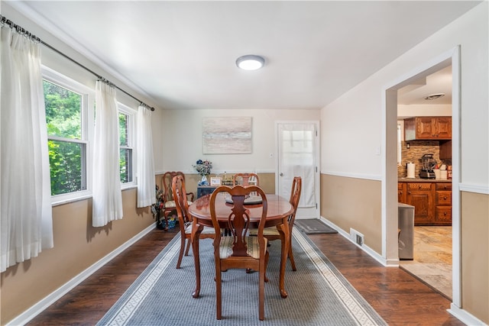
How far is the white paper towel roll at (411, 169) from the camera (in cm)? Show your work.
Edge pixels: (410, 162), (410, 178)
Actual span ≈ 33.5 cm
Span in pixels = 178 − 162 = 16 px
Focal length ≈ 220 px
Depth = focal length × actual span ÷ span in pixels = 220 × 33.5 ÷ 16 = 460.6 cm
